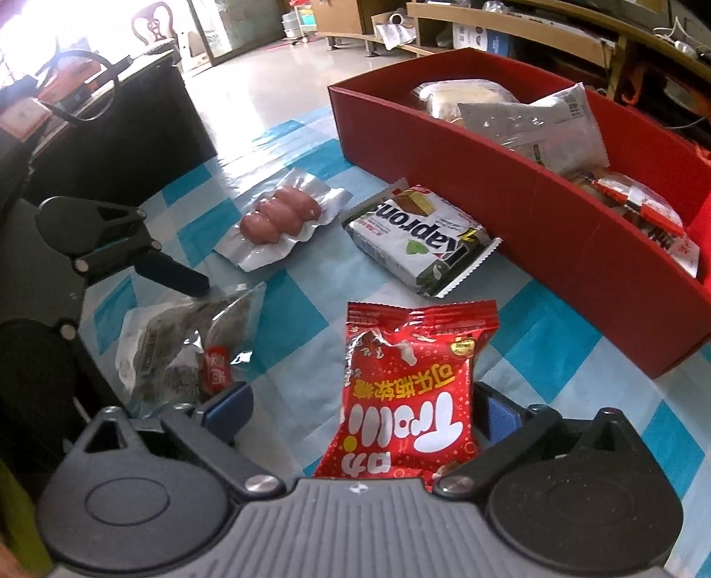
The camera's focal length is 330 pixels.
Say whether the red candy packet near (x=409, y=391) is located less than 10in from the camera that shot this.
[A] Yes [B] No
A
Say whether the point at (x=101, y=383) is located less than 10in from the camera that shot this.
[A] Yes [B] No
A
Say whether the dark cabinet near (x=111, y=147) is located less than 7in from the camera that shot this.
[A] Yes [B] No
B
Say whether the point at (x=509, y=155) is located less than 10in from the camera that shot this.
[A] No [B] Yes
B
